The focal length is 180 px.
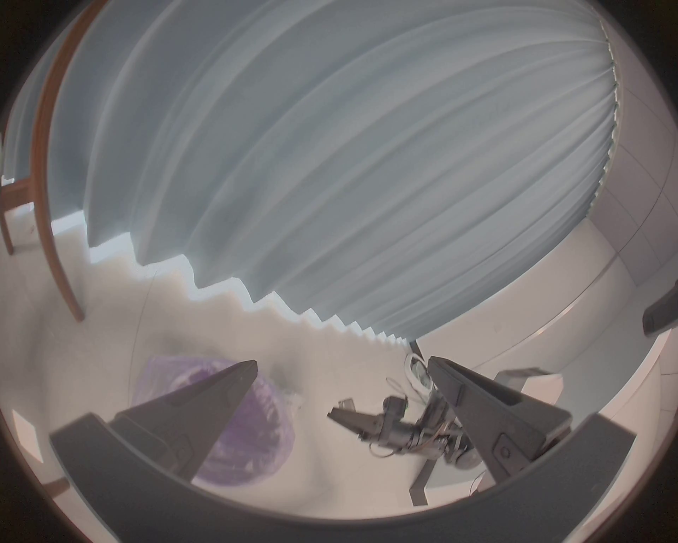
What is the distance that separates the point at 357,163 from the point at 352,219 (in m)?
0.14

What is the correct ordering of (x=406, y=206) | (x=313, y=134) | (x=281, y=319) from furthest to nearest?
(x=281, y=319), (x=406, y=206), (x=313, y=134)

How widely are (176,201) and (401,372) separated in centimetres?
165.9

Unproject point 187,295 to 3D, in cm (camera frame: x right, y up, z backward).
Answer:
(-47.7, -7.4, -47.6)

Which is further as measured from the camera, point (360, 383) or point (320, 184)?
point (360, 383)

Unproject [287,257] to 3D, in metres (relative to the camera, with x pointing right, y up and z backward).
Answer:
(-0.156, 0.043, -0.555)

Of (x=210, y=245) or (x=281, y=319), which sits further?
(x=281, y=319)

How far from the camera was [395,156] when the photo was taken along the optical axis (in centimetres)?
38.8

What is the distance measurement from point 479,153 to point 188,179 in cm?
76.4

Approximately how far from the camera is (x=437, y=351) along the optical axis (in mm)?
1653

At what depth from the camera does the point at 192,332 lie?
436mm

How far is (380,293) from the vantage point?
0.84 metres

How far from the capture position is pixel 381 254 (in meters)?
0.63

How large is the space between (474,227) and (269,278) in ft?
2.63

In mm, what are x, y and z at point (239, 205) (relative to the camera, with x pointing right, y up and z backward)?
(-222, 150, -371)

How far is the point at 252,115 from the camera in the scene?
25.0 centimetres

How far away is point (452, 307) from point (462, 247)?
0.81 metres

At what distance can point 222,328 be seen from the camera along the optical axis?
1.721ft

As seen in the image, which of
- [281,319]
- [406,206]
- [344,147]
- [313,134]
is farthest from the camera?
[281,319]

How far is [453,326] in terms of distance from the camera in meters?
1.63

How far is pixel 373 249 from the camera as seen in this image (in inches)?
24.45

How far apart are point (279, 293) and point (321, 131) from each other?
63.2 cm

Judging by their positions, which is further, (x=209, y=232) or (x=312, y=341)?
(x=312, y=341)
